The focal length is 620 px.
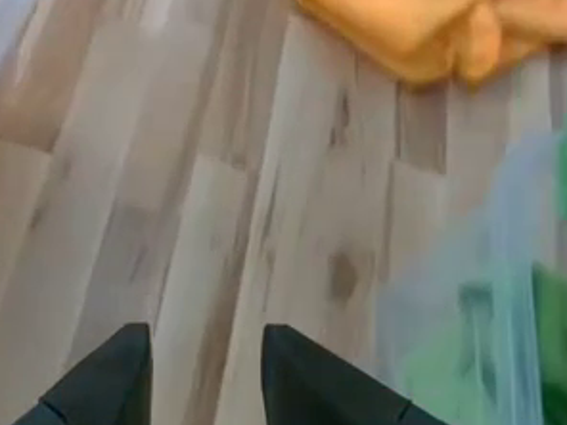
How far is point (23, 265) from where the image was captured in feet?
1.097

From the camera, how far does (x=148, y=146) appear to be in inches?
15.64

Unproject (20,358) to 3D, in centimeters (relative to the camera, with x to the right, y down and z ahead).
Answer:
(-14.2, 7.9, 31.3)

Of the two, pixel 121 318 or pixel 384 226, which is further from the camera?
pixel 384 226

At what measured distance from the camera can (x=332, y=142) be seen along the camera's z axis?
45.4 centimetres

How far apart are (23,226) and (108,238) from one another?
5.0 centimetres

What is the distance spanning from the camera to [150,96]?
1.359ft

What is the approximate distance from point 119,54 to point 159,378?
0.222 meters

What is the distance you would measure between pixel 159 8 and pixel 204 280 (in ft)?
0.682

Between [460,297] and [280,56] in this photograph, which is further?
[280,56]

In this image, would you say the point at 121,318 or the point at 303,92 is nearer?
the point at 121,318

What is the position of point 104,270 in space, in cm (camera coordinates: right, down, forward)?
(-10.5, 3.4, 35.2)

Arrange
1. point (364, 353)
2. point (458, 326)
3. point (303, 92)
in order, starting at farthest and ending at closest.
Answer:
point (303, 92), point (364, 353), point (458, 326)

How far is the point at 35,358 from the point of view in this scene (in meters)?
0.316

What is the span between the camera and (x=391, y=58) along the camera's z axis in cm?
49.4

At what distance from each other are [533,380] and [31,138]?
29.6cm

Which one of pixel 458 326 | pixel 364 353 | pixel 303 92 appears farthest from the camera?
pixel 303 92

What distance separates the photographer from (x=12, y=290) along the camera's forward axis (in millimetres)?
326

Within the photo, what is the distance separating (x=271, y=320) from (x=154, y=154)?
12.9 cm

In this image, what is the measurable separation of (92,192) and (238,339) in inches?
4.95

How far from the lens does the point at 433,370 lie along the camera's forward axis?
328 millimetres

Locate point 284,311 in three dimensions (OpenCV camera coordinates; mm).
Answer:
(-1, 61, 385)

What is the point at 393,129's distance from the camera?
1.576 feet
